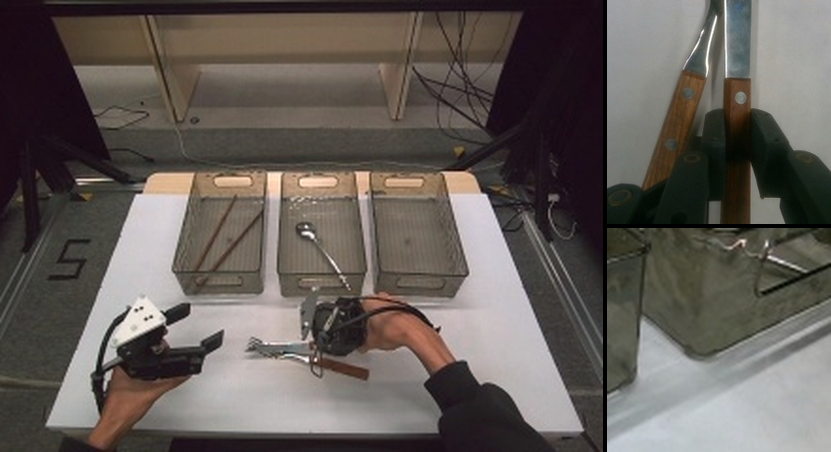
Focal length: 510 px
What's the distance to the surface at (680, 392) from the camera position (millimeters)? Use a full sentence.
The scene depth at the surface at (680, 392) is 258 mm.
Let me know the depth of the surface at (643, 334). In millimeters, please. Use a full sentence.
The surface at (643, 334) is at a depth of 291 mm.
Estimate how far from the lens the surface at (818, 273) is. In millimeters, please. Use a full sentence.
The scene depth at the surface at (818, 273) is 314 mm.
